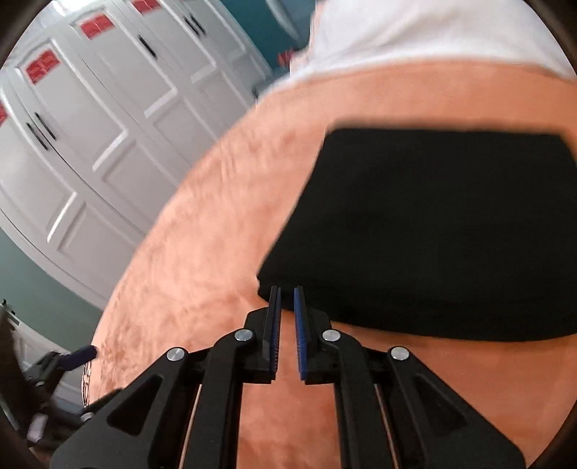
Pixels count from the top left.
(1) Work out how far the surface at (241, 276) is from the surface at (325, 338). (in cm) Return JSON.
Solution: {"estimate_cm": 17.8}
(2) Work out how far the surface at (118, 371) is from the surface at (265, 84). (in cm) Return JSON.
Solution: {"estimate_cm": 176.4}
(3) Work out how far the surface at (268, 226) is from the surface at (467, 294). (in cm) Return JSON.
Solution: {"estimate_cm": 22.1}
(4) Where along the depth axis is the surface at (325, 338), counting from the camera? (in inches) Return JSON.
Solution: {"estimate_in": 3.0}
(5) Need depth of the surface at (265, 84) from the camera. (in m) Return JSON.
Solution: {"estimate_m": 1.375}
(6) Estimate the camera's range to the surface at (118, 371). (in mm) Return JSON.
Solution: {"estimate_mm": 242}
